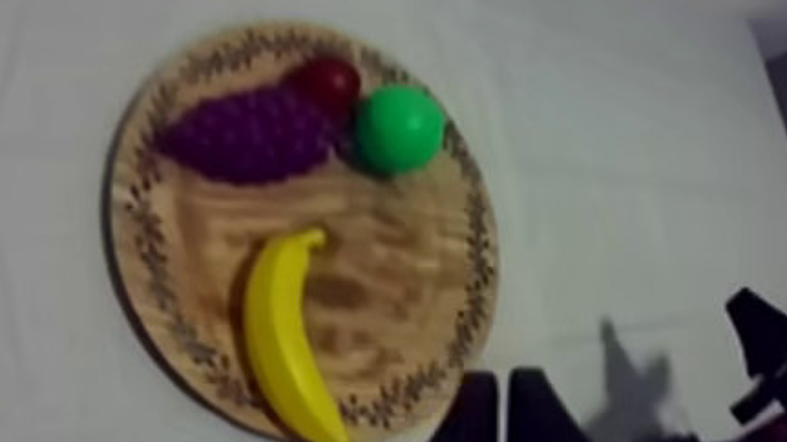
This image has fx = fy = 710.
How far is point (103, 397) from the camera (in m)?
0.37
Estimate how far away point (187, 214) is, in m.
0.44
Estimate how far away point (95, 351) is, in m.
0.38
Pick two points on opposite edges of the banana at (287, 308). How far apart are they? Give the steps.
Physical size ≈ 13.0 cm
Endpoints: (279, 238), (302, 436)
Size in the image = √((302 − 279)² + (436 − 238)²) = 199 px
